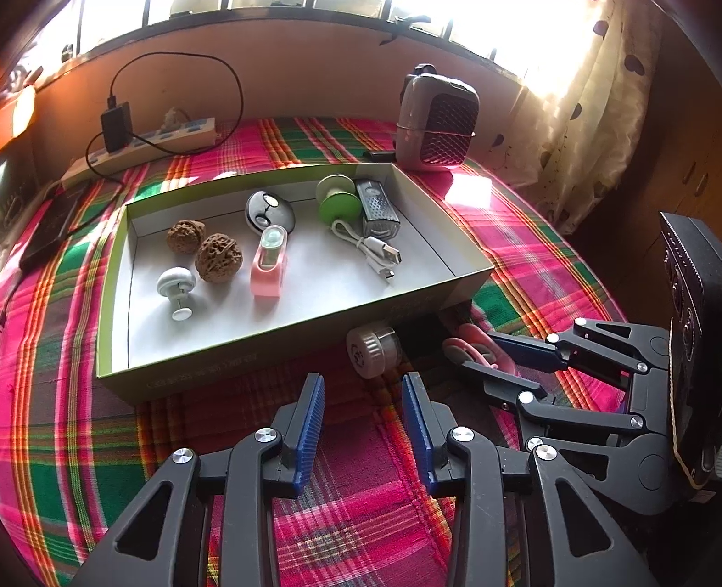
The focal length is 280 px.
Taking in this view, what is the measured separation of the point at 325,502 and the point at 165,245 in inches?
8.01

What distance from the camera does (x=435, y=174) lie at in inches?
13.78

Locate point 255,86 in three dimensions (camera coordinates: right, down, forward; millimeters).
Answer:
(-177, -354, 360)

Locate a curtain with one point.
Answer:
(591, 111)

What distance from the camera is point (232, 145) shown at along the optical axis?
31.6 cm

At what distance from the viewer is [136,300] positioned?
0.14 meters

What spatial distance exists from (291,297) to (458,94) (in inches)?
11.91

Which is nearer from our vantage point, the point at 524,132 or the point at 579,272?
the point at 579,272

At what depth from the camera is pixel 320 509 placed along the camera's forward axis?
0.10 metres

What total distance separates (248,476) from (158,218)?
0.684 feet

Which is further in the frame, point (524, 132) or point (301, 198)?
point (524, 132)

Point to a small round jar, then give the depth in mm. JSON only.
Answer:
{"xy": [372, 352], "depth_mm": 130}

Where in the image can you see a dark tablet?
(46, 230)

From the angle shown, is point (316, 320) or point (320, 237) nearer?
point (316, 320)

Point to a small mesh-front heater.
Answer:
(438, 125)

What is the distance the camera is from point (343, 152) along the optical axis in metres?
0.34

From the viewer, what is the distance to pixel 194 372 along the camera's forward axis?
0.11 m

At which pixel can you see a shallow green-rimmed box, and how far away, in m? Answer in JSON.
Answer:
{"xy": [288, 349], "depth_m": 0.135}

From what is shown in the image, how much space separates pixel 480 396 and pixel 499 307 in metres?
0.08

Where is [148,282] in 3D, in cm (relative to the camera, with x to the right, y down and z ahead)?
(-14.7, -1.0, 15.5)

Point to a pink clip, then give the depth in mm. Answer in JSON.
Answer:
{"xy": [467, 352], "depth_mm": 155}

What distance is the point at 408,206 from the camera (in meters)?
0.25

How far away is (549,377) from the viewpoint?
6.73 inches
